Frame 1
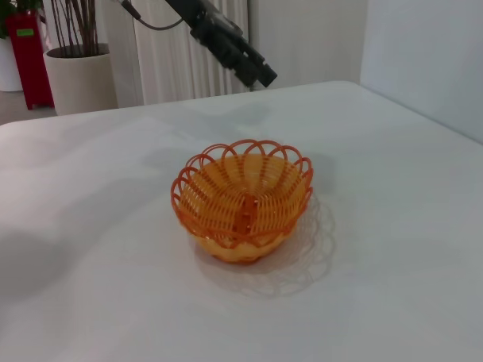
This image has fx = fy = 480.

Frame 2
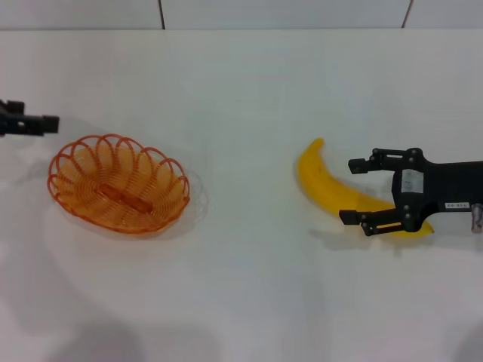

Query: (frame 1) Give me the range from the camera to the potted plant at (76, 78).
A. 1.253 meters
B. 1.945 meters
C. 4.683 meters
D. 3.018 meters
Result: B.
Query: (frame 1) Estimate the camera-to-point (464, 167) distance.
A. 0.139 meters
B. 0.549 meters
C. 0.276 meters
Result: B.
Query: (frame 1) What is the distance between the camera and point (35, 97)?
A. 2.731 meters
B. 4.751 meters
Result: A.
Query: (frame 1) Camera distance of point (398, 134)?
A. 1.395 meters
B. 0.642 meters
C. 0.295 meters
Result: B.
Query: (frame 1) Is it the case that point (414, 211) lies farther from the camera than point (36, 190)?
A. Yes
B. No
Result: B.
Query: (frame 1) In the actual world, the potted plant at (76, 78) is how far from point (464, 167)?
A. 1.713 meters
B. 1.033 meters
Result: A.
